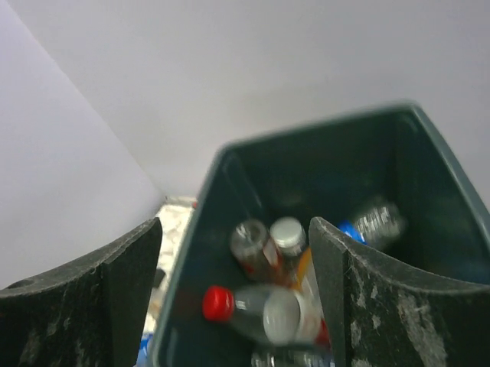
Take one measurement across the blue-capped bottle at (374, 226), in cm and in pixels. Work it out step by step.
True span ≈ 6.4 cm
Opposite edges: (361, 208), (388, 246)
Apparent span = √((388 - 361)² + (246 - 208)²) = 47 px
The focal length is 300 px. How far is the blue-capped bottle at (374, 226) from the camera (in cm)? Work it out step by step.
Depth = focal length · true span / apparent span = 300 · 6.4 / 47 = 40.9 cm
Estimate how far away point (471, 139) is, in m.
0.482
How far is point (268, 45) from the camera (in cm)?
51.2
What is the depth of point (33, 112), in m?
0.719
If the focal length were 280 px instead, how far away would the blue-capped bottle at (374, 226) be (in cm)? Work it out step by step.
Depth = focal length · true span / apparent span = 280 · 6.4 / 47 = 38.1 cm
